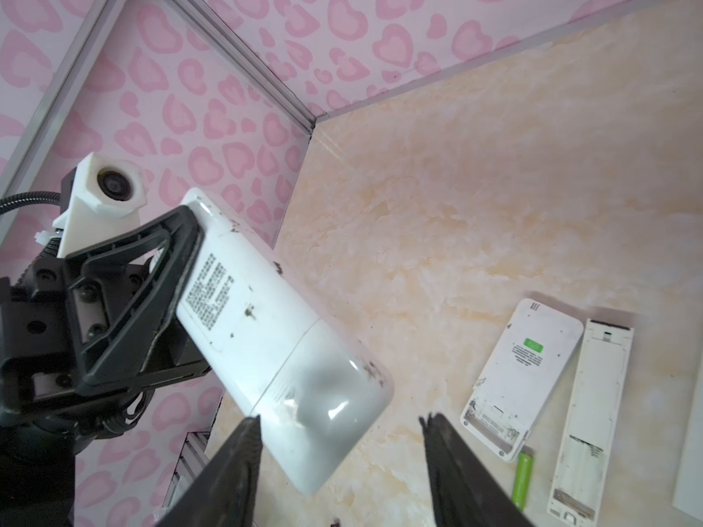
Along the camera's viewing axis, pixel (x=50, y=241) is 0.187 metres out.
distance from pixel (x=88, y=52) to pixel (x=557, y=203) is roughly 0.662 metres
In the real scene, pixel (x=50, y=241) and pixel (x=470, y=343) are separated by 0.375 metres, point to point.
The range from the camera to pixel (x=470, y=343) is 0.334 metres.
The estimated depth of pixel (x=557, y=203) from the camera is 0.328 metres.
